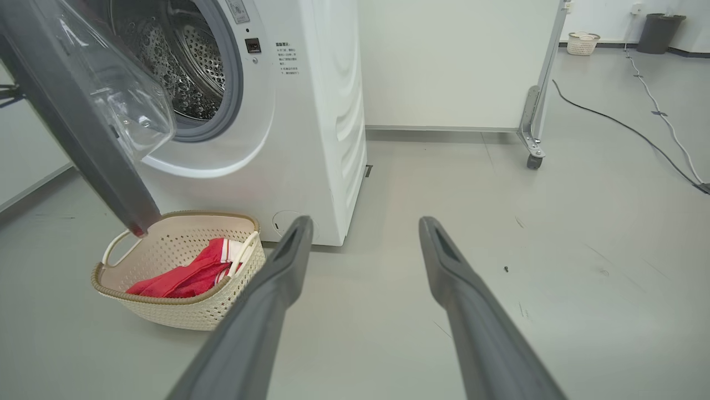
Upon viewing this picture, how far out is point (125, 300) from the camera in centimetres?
46.7

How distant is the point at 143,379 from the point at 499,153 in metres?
1.195

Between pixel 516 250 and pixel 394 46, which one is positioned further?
pixel 394 46

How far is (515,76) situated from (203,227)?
1011 millimetres

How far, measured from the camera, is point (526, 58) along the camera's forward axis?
80.8 cm

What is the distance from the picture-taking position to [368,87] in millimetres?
975

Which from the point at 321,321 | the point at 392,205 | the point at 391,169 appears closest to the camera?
the point at 321,321

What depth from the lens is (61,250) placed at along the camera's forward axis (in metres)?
0.769

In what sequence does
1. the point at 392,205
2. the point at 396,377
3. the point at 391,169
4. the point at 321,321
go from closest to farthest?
the point at 396,377 < the point at 321,321 < the point at 392,205 < the point at 391,169

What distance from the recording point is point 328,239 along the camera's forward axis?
656mm

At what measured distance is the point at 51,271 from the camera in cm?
70.0

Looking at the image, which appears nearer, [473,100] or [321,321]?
[321,321]

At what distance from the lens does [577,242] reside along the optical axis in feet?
2.089

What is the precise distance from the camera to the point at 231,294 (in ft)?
1.587

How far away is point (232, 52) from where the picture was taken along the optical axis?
1.406 ft

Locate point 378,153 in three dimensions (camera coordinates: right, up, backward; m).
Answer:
(0.100, 0.282, -1.100)

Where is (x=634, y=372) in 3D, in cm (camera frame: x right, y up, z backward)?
(46.1, -24.5, -41.6)

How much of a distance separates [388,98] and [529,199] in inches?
22.94

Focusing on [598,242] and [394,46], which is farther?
[394,46]

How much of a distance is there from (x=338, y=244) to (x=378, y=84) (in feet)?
2.078

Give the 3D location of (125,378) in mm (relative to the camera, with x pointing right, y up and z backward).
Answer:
(-420, -286, -481)

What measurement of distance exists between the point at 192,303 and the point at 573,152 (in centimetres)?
123.8

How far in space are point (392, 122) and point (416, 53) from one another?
0.243 m
